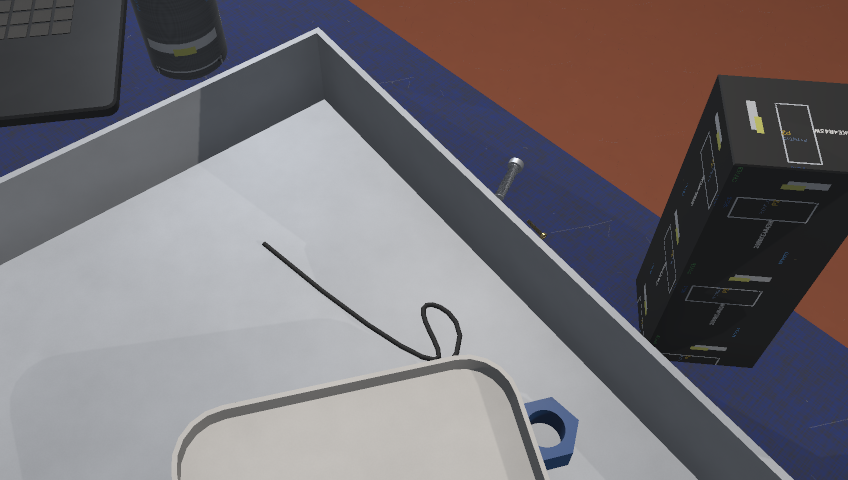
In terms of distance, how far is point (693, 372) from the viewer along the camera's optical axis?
567 mm

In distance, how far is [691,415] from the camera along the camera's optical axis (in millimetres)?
488

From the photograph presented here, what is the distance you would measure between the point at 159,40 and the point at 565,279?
0.396m

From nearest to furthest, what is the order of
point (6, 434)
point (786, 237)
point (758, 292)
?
1. point (786, 237)
2. point (758, 292)
3. point (6, 434)

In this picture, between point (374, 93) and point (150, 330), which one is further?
point (374, 93)

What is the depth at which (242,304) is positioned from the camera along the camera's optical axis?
59.0 cm

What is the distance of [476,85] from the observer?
1955 millimetres

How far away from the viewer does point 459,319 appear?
23.05 inches

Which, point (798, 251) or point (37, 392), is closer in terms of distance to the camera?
point (798, 251)

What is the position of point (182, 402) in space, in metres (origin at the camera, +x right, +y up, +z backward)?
(-0.159, -0.107, -0.546)

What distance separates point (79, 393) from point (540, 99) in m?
1.531

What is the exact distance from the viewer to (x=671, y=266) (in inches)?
20.11

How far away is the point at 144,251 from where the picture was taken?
616mm

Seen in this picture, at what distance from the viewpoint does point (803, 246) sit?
0.455m

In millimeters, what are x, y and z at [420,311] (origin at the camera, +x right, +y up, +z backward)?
(-2, -51, -589)

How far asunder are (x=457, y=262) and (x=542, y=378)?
10.9cm

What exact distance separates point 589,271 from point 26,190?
40.5cm

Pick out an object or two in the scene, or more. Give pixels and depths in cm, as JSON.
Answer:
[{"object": "box", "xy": [747, 220], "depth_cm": 44.1}]
